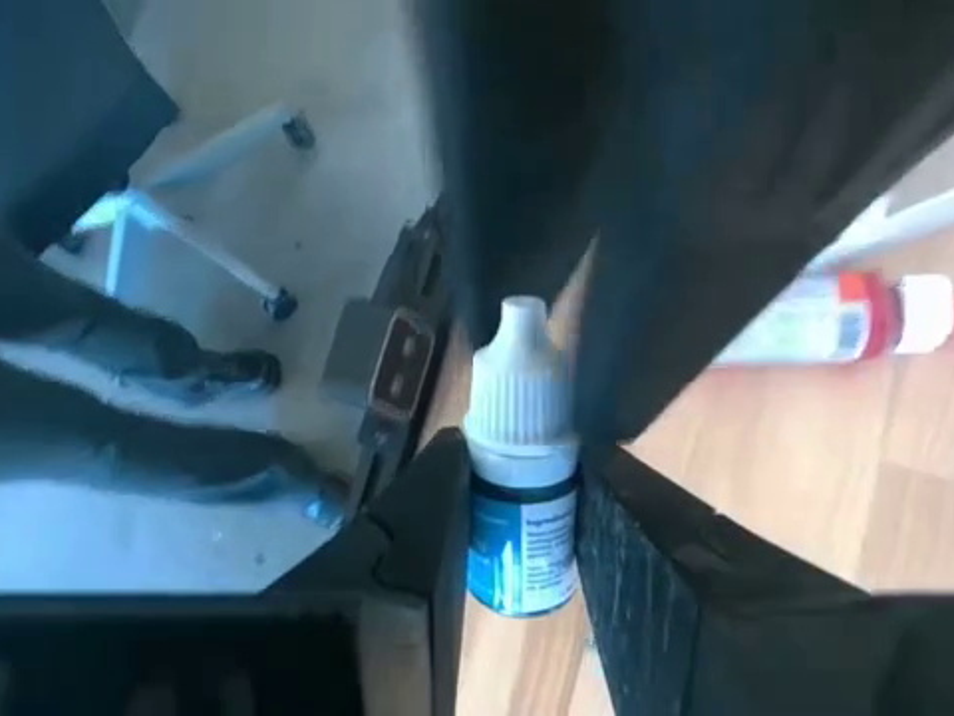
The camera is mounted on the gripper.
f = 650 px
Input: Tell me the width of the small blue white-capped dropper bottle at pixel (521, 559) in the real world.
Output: 1.5cm
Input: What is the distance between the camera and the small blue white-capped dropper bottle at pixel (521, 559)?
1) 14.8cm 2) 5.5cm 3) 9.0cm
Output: 3
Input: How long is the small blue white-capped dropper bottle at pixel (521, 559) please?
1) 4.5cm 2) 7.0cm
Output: 1
